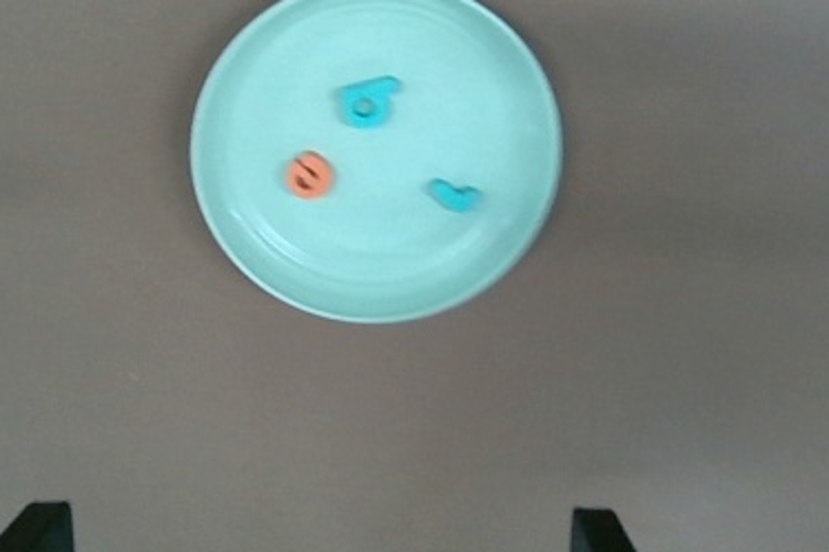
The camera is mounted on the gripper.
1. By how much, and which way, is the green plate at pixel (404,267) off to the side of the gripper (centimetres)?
2.5 centimetres to the right
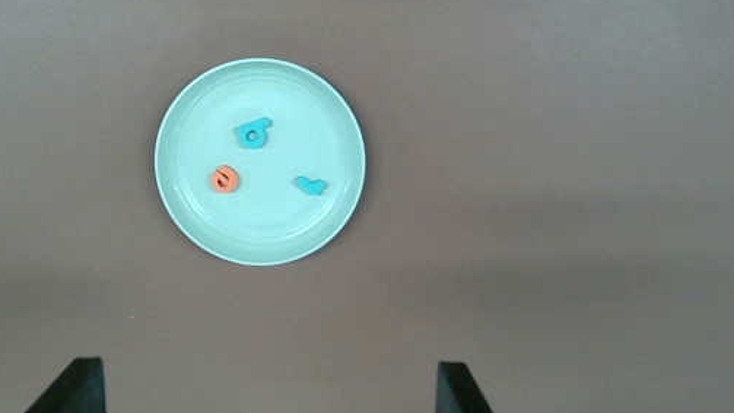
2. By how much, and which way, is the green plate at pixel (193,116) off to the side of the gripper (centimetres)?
10.0 centimetres to the left
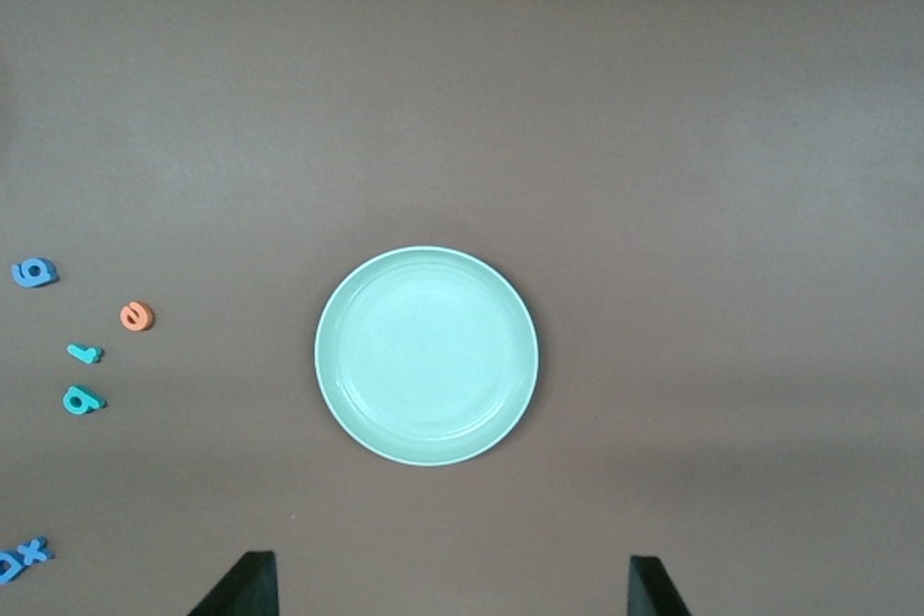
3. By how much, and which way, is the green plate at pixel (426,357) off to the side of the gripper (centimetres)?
5.1 centimetres to the left
